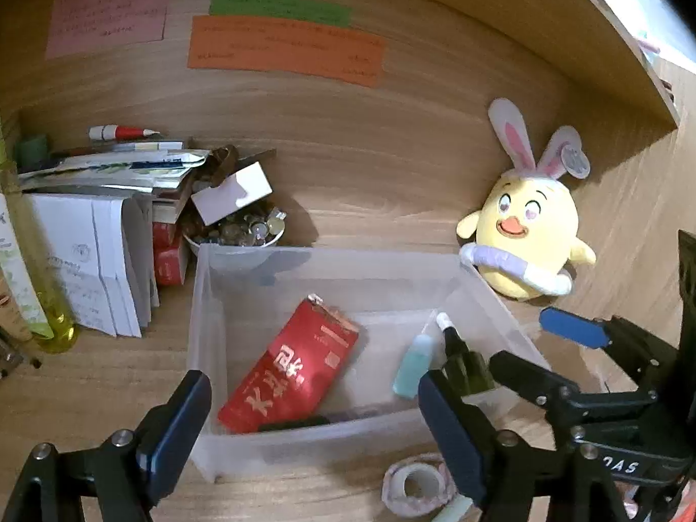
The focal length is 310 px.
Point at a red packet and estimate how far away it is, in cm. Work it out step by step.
Position in the image: (291, 377)
Opposite edges: (263, 355), (321, 398)
Apparent size = sqrt((321 - 263)**2 + (398 - 355)**2) = 72 px
Real size ~ 5.4 cm
Distance = focal length * real size / apparent size = 310 * 5.4 / 72 = 23.2 cm
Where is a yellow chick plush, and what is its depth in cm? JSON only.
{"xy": [525, 225], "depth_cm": 32.1}
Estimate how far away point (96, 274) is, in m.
0.197
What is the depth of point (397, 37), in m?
0.257
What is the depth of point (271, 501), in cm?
16.9
